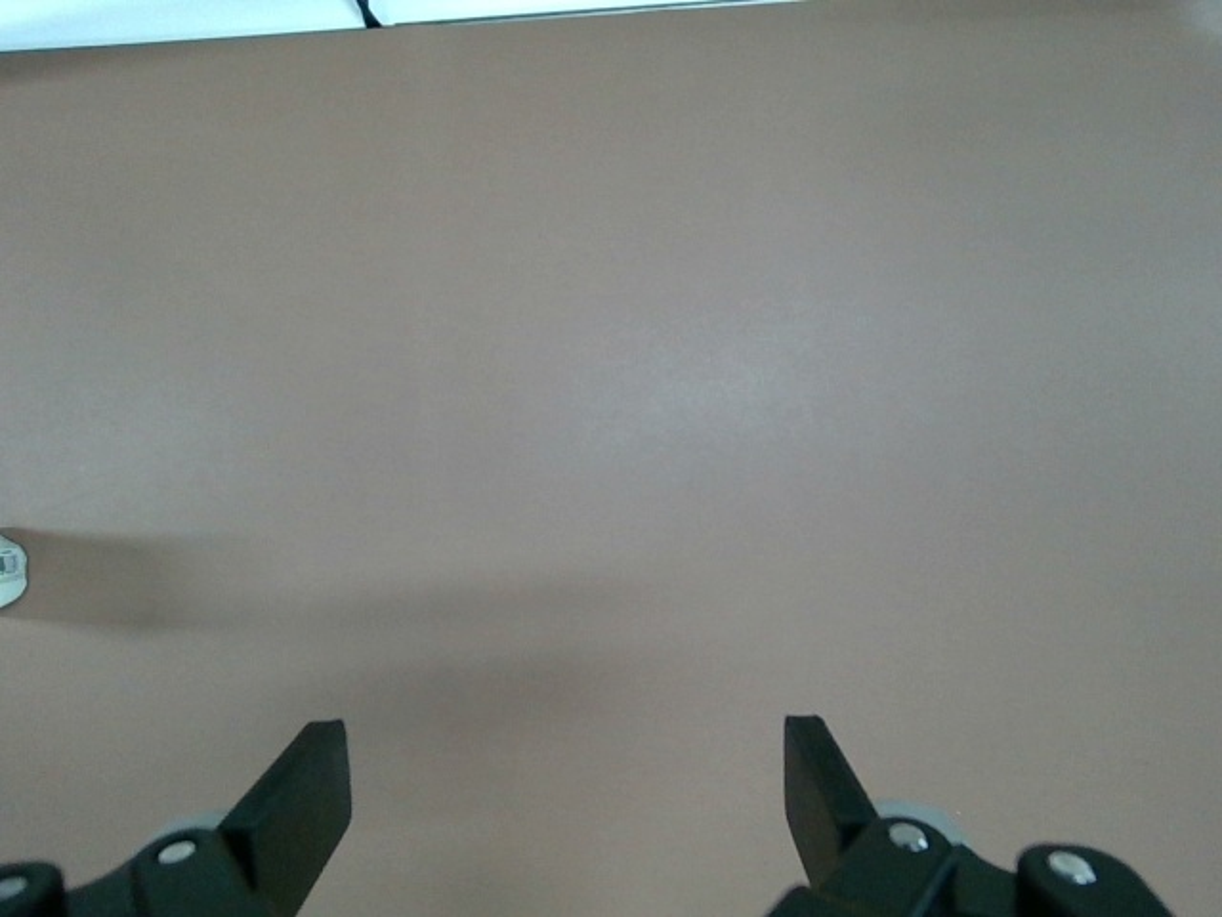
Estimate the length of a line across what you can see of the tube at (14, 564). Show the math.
Physical size ≈ 5.0 cm
Opposite edges: (14, 541), (14, 602)
Size in the image = 602 - 541 = 61 px
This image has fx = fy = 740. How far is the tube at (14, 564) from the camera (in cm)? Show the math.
Depth = focal length * physical size / size in the image = 740 * 5.0 / 61 = 60.7 cm
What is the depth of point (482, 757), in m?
0.62
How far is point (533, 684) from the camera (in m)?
0.62
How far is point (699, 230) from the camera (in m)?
0.62
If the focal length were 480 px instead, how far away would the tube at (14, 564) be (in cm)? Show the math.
Depth = focal length * physical size / size in the image = 480 * 5.0 / 61 = 39.3 cm
